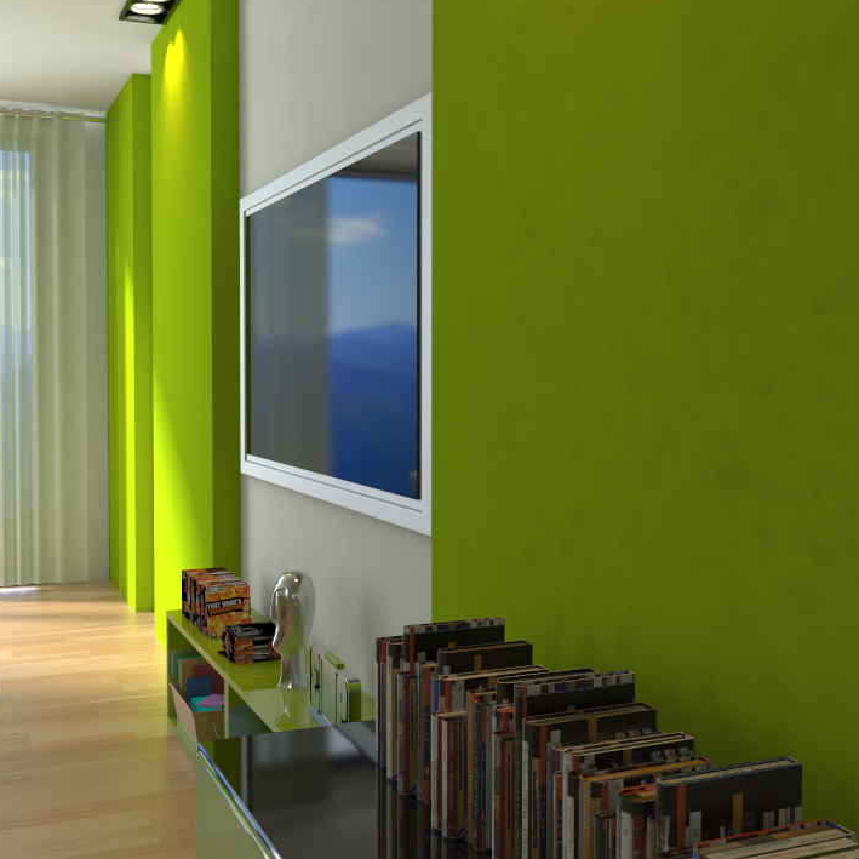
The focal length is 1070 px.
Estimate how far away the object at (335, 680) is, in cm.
242.3
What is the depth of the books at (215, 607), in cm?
345.3
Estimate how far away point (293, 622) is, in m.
2.728
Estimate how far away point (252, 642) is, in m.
3.034
